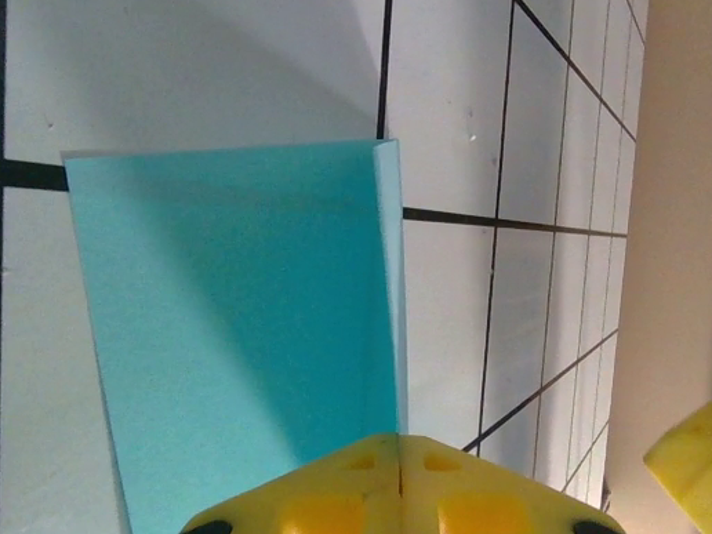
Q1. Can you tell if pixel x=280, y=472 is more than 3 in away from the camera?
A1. Yes.

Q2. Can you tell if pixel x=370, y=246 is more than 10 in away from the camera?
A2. No.

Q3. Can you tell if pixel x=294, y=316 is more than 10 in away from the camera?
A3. No.

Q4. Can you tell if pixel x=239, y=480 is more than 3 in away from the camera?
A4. Yes.

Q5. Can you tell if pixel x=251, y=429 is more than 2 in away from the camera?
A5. Yes.

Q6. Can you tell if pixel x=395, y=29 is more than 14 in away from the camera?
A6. No.

